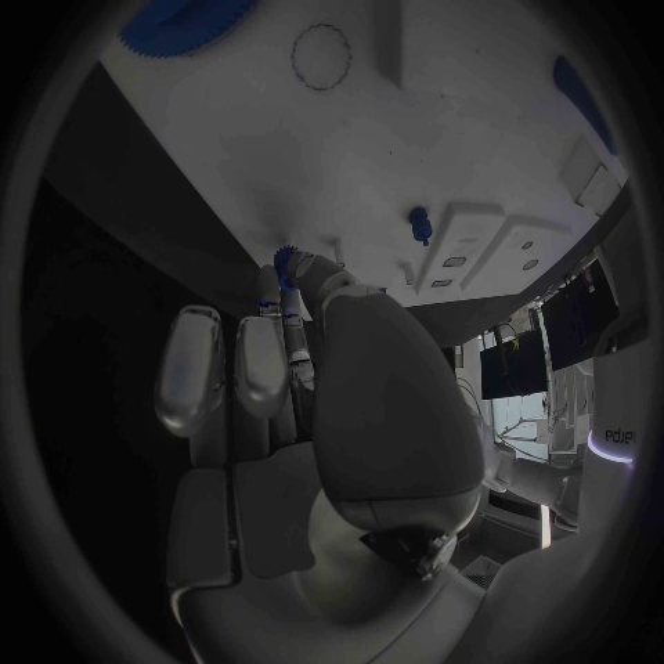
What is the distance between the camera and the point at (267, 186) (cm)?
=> roughly 9.4 cm
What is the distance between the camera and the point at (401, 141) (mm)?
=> roughly 72 mm
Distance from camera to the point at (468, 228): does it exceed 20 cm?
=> no
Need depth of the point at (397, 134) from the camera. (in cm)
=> roughly 6.9 cm
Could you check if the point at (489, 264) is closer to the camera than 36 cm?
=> yes
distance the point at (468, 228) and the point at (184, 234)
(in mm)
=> roughly 220 mm
